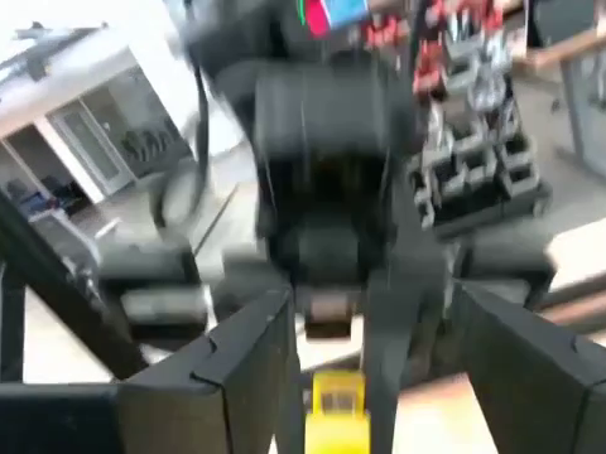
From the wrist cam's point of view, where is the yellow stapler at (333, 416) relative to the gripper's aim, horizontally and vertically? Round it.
left 1 centimetre, down 5 centimetres
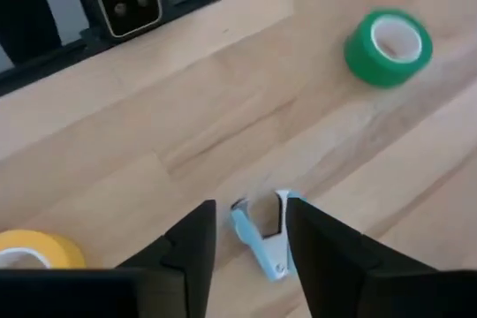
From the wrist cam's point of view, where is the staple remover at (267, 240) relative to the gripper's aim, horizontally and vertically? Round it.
right 2 centimetres, down 6 centimetres
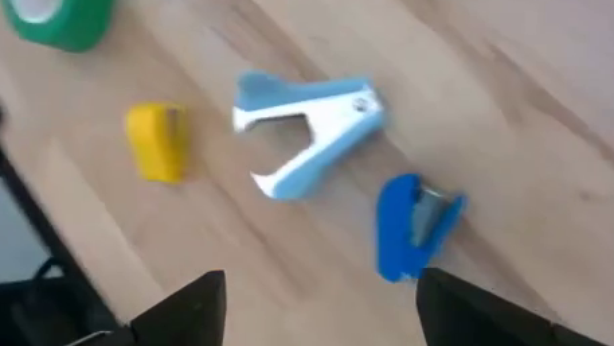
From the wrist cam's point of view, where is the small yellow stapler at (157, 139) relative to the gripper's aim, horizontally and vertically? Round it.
left 7 centimetres, up 2 centimetres
